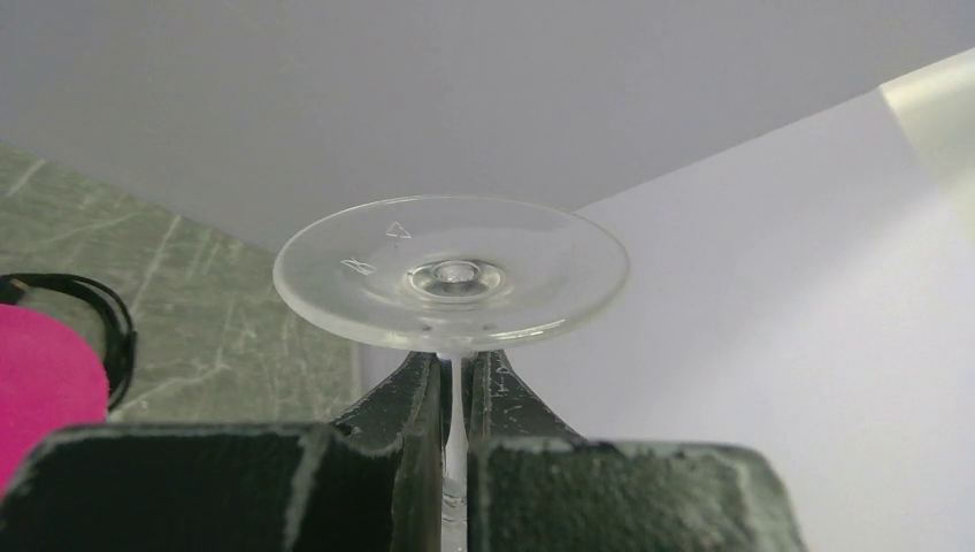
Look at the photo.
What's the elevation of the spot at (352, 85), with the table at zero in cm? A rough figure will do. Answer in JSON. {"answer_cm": 32}
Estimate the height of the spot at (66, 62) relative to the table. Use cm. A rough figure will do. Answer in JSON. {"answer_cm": 14}
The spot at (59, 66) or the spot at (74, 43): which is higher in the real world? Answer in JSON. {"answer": "spot at (74, 43)"}
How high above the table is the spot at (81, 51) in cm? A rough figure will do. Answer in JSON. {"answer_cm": 16}
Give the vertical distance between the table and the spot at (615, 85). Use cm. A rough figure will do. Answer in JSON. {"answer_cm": 56}
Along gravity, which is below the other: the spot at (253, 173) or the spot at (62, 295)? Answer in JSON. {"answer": "spot at (62, 295)"}
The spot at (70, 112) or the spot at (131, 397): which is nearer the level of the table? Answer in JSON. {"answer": "spot at (131, 397)"}
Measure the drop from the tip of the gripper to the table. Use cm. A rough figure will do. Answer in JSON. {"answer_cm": 51}
